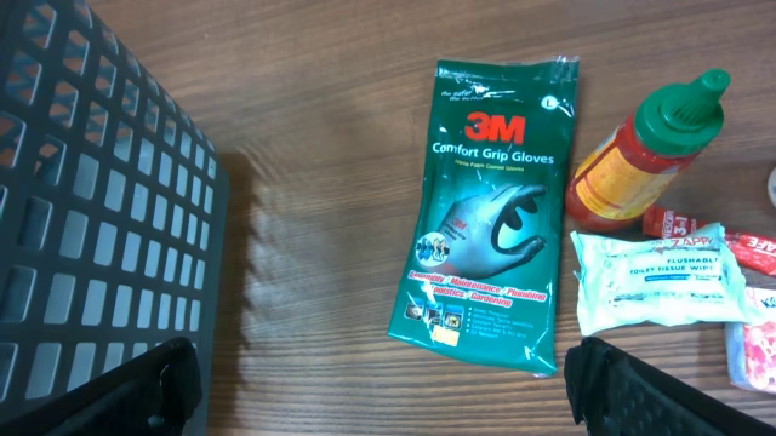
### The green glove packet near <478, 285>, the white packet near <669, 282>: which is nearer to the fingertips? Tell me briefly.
Looks like the green glove packet.

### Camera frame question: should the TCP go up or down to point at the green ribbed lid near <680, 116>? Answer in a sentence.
It's up.

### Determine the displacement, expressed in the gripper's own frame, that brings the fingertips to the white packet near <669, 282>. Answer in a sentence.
Move 21.3cm right, 10.2cm down and 17.4cm forward.

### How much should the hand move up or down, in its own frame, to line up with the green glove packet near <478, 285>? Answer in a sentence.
The gripper should go 12.7cm down.

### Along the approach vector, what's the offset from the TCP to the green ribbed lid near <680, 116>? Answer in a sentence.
It's 14.3cm.

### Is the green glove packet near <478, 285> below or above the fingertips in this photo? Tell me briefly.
In the photo, the green glove packet near <478, 285> is above the fingertips.

